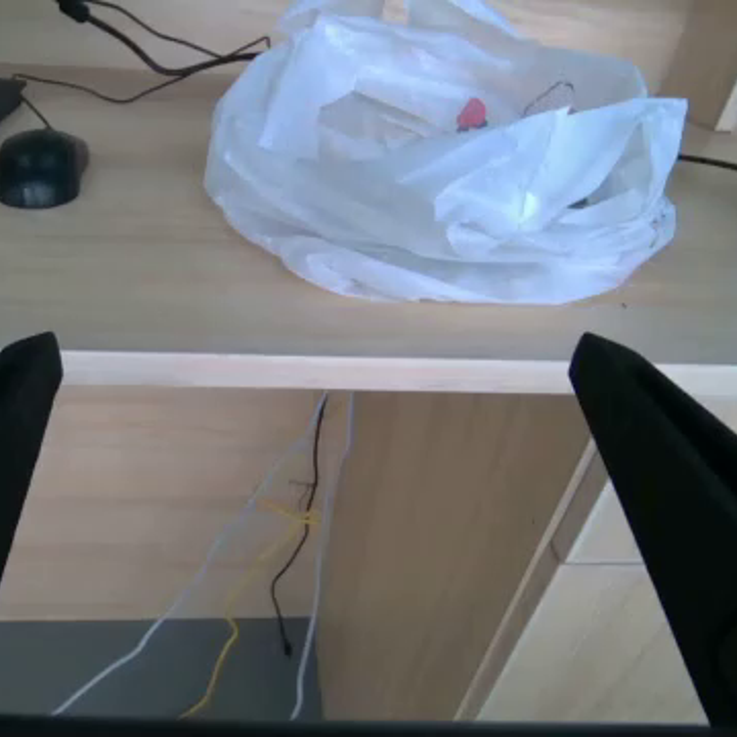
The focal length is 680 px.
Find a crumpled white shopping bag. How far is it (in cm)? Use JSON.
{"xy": [447, 154], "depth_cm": 31.5}
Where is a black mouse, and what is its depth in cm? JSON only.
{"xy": [39, 168], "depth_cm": 40.9}
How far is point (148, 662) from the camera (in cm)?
116.8
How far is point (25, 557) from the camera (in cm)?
112.0
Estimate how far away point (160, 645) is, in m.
1.187
